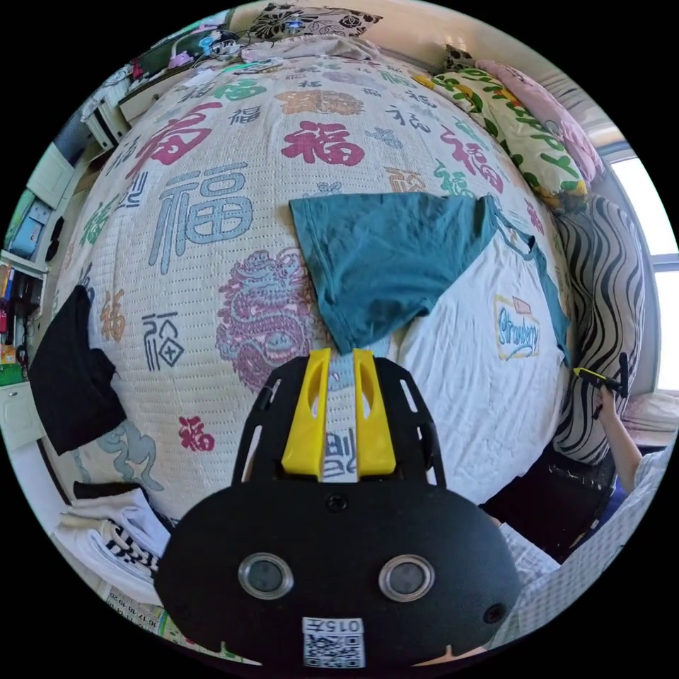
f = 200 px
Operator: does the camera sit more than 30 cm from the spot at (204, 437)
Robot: No
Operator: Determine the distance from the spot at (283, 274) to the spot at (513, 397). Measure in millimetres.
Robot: 459 mm
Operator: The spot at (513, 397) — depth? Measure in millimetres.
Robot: 306 mm
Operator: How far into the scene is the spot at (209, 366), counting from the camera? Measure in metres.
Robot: 0.188 m
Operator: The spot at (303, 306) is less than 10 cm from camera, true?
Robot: No
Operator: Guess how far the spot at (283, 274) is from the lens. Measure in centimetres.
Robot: 20.7 cm
